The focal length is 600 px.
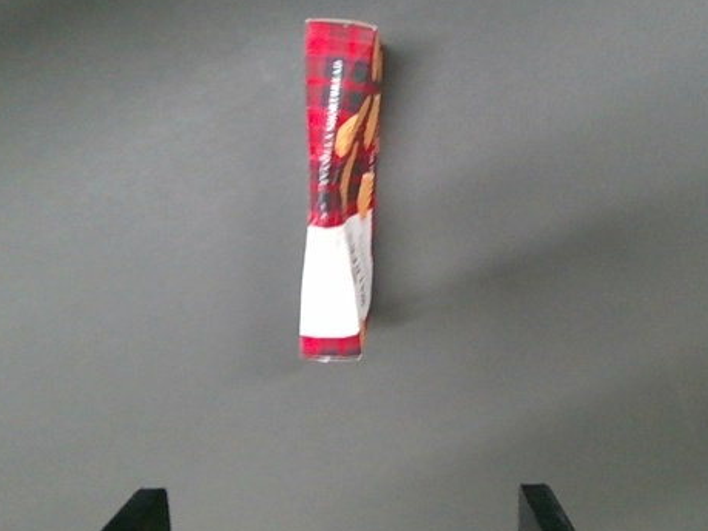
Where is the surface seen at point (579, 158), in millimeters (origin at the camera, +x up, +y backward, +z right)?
(83, -460, 175)

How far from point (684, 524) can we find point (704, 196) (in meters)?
0.31

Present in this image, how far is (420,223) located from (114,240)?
0.800ft

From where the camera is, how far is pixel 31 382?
1.702 feet

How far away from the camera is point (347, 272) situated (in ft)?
1.27

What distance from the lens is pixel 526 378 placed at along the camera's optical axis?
502 mm

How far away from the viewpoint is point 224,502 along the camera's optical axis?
53.9cm

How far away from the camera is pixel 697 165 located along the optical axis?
45.8cm

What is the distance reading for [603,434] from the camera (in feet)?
1.68

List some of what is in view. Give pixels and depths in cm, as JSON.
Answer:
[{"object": "red cookie box", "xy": [340, 195], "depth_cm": 38.2}]

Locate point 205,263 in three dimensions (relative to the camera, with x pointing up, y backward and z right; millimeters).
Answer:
(1, -490, -119)

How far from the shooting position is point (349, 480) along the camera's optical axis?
0.53 meters

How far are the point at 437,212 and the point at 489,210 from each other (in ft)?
0.14

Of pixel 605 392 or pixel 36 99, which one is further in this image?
pixel 605 392

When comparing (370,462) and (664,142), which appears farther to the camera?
(370,462)

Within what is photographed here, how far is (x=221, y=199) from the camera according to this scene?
47.8cm

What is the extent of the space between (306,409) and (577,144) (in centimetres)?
31.1
